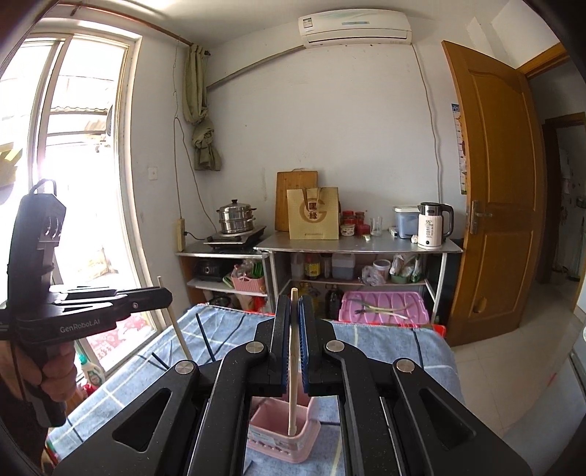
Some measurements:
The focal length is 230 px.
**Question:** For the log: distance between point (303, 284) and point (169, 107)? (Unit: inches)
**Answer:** It's about 67.1 inches.

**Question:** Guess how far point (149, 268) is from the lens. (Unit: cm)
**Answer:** Around 128.8 centimeters.

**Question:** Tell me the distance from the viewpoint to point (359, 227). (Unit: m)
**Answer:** I'd estimate 1.464 meters.

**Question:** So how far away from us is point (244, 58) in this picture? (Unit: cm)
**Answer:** It's about 139.1 centimeters away.

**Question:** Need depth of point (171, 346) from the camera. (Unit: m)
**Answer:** I'd estimate 0.520 meters.

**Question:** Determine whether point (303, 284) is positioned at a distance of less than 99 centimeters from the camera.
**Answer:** no

